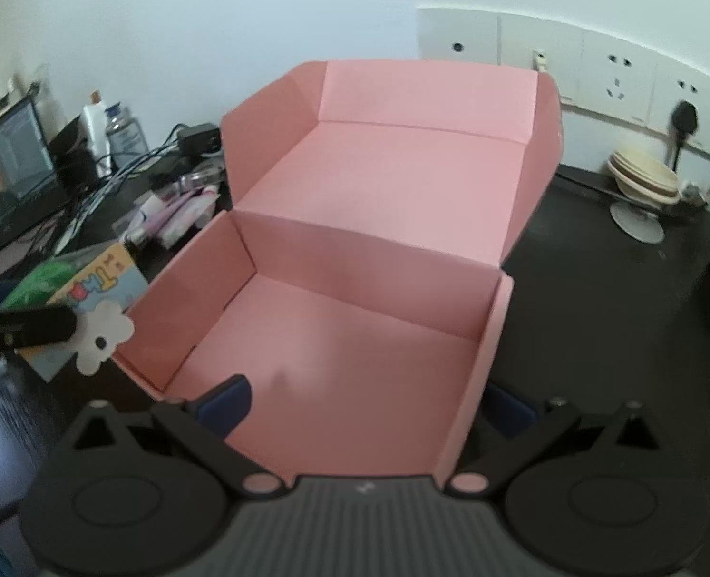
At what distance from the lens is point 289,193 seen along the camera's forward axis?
194mm

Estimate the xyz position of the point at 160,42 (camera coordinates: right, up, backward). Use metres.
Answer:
(-0.318, 0.400, -0.401)

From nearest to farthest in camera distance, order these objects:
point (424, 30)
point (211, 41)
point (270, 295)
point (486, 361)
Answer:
point (486, 361) → point (270, 295) → point (424, 30) → point (211, 41)

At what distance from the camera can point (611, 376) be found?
0.161m

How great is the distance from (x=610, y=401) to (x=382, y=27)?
398 mm

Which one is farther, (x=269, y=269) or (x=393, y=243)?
(x=269, y=269)

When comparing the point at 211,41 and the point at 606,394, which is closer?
the point at 606,394

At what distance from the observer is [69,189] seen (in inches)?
19.28

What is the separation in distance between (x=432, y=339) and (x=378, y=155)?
0.363 ft

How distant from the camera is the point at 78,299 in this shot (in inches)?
5.02

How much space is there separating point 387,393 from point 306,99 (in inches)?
7.83

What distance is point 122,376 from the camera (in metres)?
0.205

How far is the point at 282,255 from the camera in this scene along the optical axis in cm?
20.3

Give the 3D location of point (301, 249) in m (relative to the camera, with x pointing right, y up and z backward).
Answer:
(-0.029, 0.021, -0.192)

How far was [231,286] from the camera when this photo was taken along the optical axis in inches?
8.37

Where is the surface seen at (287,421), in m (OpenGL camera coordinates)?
(-0.033, -0.064, -0.159)

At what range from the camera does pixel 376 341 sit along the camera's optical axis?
0.184 meters

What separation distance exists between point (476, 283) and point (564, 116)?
28.2 cm

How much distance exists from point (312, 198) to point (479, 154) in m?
0.098

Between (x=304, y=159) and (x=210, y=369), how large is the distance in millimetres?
139

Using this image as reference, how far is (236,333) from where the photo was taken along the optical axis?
0.648 ft

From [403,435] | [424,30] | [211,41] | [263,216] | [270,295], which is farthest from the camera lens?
[211,41]

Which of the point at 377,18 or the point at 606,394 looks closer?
the point at 606,394
